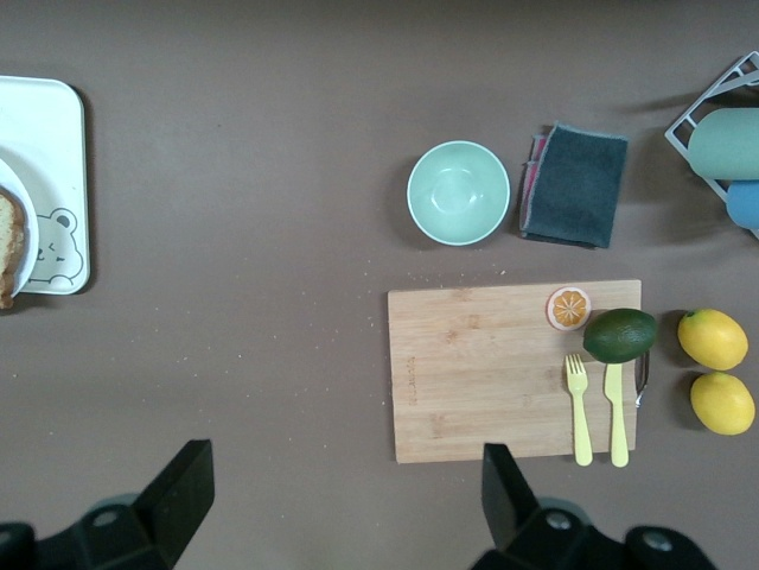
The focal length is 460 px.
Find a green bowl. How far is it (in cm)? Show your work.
Position in the image: (459, 192)
Opposite edges: (421, 229), (495, 155)
Apparent size = √((495 − 421)² + (229 − 155)²) = 105 px
True size ≈ 12.0 cm
Distance = focal length × true size / apparent size = 460 × 12.0 / 105 = 52.6 cm
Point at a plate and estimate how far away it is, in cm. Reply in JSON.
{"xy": [12, 183], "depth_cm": 56.4}
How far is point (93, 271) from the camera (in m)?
0.601
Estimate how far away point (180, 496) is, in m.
0.125
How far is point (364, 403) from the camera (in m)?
0.625
